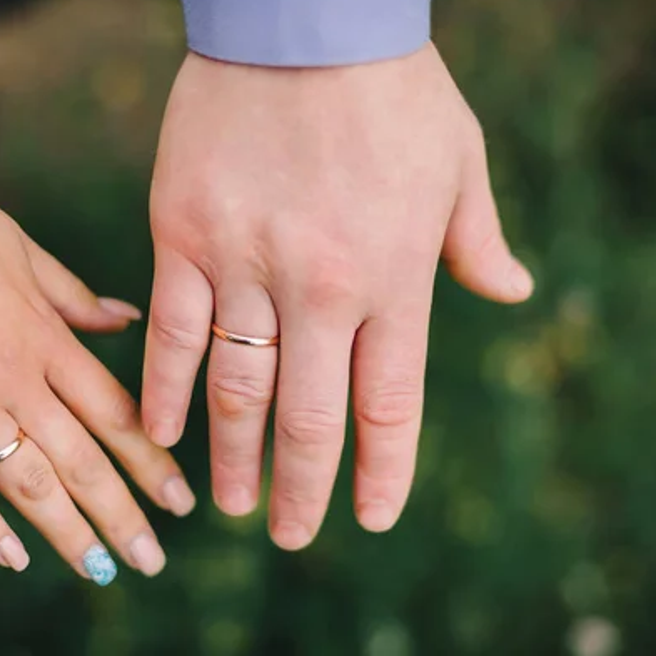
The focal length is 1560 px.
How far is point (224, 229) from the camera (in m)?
0.497
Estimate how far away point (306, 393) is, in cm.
51.2
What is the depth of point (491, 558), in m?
0.710
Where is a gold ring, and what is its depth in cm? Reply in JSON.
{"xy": [244, 338], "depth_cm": 51.3}
